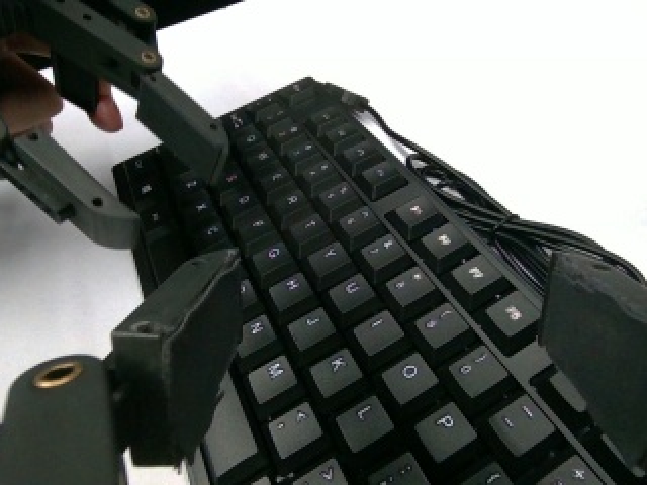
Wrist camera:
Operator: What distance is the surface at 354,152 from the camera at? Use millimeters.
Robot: Approximately 210 mm.
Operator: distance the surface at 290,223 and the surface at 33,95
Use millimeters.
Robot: 127 mm
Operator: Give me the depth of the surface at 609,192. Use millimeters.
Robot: 195 mm from the camera.
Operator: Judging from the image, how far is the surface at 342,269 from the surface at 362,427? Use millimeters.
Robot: My estimate is 60 mm.
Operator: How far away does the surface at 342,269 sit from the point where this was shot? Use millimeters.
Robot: Depth: 170 mm.
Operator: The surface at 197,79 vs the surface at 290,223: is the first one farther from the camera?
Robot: Yes.
